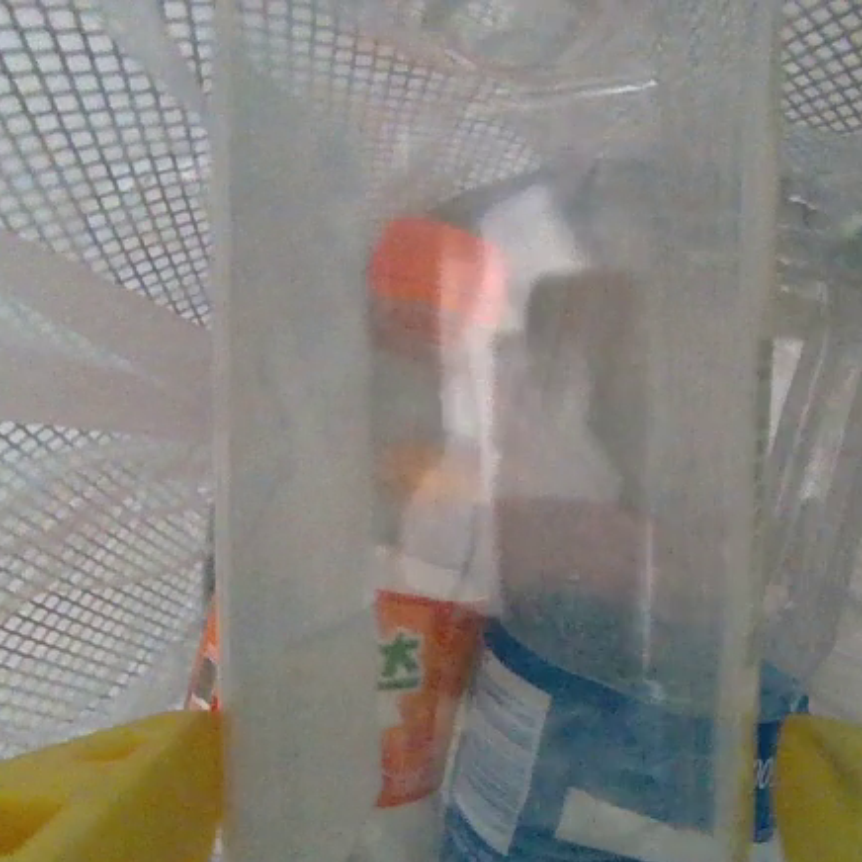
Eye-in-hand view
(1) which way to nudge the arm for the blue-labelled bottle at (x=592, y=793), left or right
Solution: Right
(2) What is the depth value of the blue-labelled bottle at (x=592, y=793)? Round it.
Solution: 14 centimetres
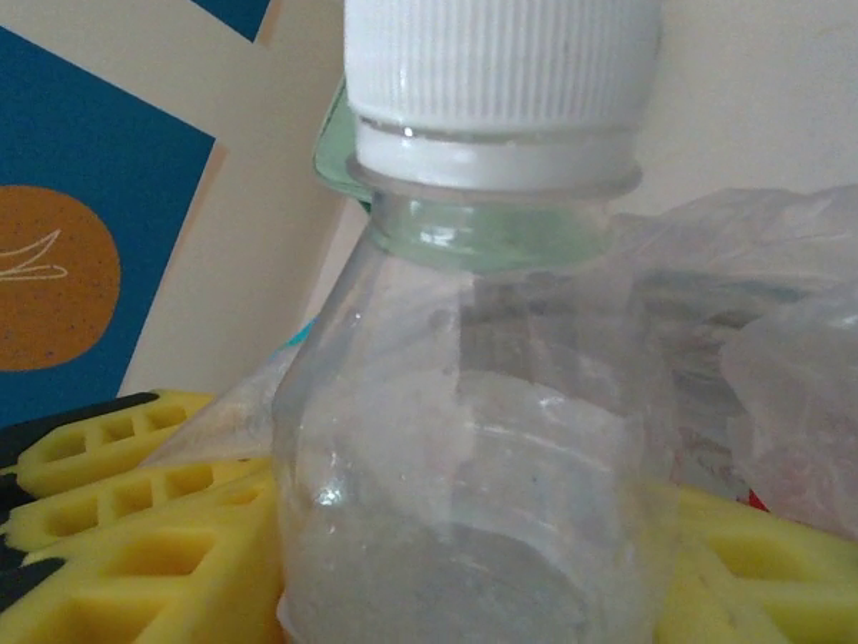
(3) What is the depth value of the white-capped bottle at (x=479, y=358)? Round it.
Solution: 7 centimetres
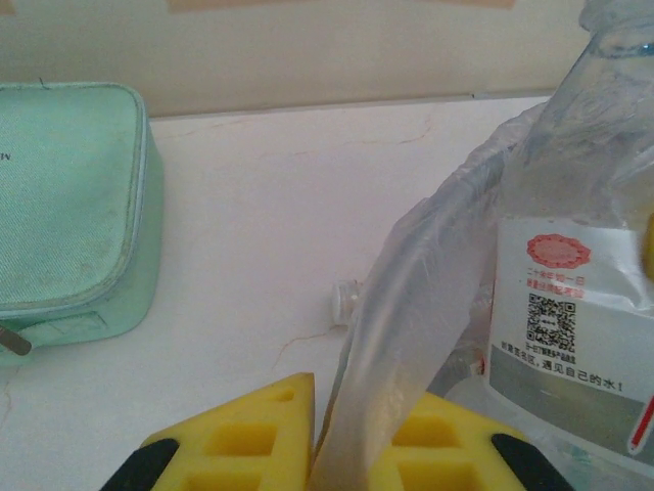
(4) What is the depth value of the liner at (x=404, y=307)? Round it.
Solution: 8 centimetres
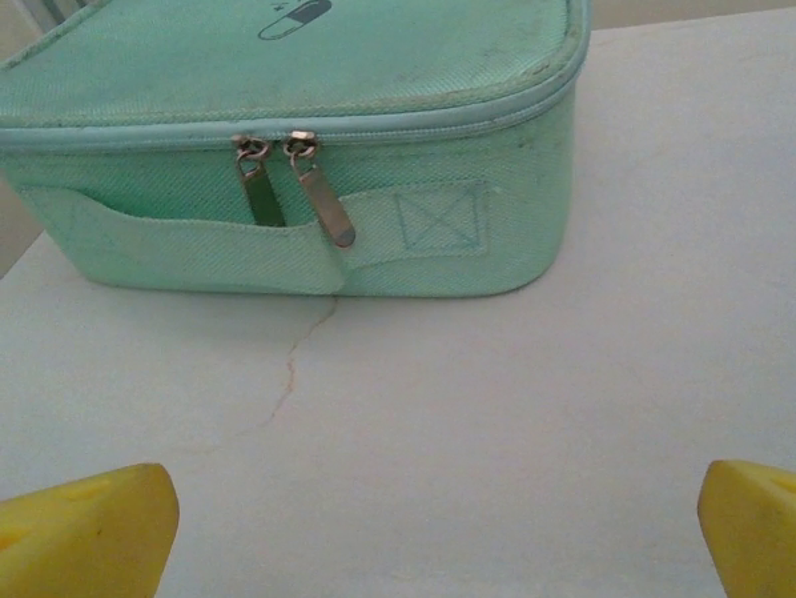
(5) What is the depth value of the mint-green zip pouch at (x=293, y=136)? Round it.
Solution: 16 centimetres
